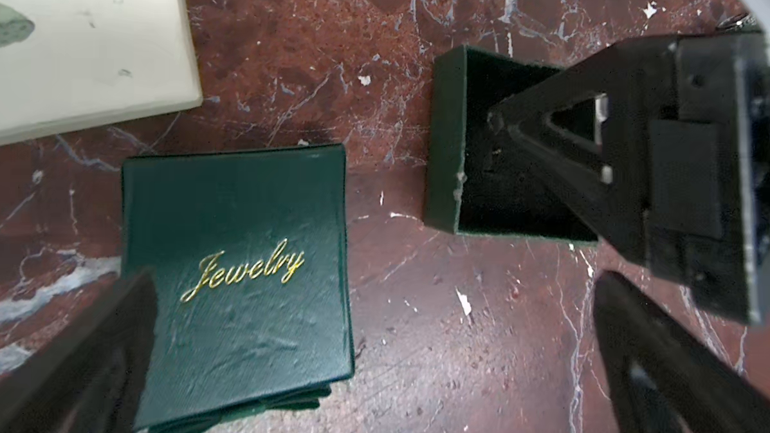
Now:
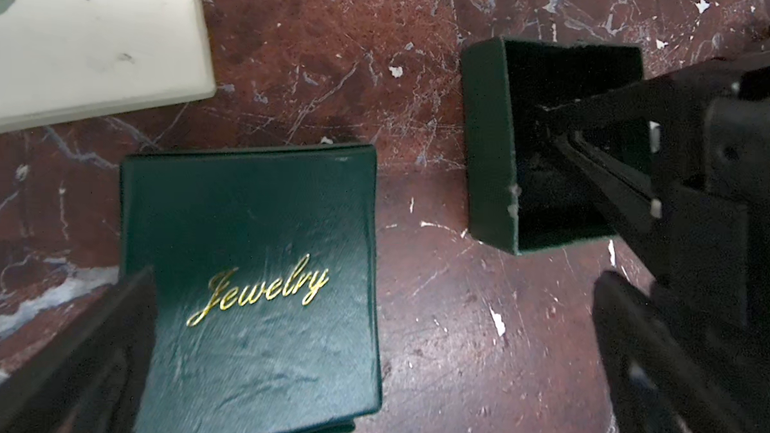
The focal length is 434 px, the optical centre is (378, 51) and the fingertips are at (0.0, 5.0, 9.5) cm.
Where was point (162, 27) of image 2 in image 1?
[155, 47]
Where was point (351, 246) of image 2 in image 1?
[323, 231]
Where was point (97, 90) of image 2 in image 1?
[101, 101]
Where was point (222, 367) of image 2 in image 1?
[212, 338]
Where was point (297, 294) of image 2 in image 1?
[276, 274]
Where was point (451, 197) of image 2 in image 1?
[417, 190]
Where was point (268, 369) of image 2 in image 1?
[252, 339]
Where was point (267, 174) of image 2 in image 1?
[248, 170]
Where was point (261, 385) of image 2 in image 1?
[246, 353]
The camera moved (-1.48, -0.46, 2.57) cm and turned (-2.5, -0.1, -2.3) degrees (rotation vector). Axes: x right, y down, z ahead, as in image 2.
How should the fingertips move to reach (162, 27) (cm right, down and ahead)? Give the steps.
In image 1: (155, 47)
Lens distortion: small
Corrected for the turn = (155, 47) rotated by (2.5, 0.1, 2.3) degrees = (156, 19)
Parallax in y = 19 - 27 = -8 px, too small to triangulate
Depth by eye ≈ 12.9 cm
Right of the camera = (x - centre x) × depth / focal length = (162 - 378) × 12.9 / 434 = -6.4 cm
Down from the camera = (y - centre y) × depth / focal length = (27 - 51) × 12.9 / 434 = -0.7 cm
From the fingertips = (right, down, depth) - fingertips = (-6.4, -0.7, 12.9) - (0.0, 5.0, 9.5) = (-6.4, -5.7, 3.4) cm
Between the fingers? no
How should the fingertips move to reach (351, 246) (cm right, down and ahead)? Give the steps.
In image 1: (323, 231)
Lens distortion: small
Corrected for the turn = (323, 231) rotated by (2.5, 0.1, 2.3) degrees = (318, 207)
Parallax in y = 207 - 246 = -39 px
Pixels from centre = 207 - 51 = 156 px
Depth = (focal length × move down - pixels from centre × move ahead) / parallax = (434 × (-0.46) - 156 × 2.57) / (-39) = (-199.64 - 400.92) / (-39) = -600.56 / (-39) = 15.4 cm
Right of the camera ≈ -0.9 cm
Down from the camera ≈ 6.5 cm
From the fingertips = (right, down, depth) - fingertips = (-0.9, 6.5, 15.4) - (0.0, 5.0, 9.5) = (-0.9, 1.5, 5.9) cm
Between the fingers? no
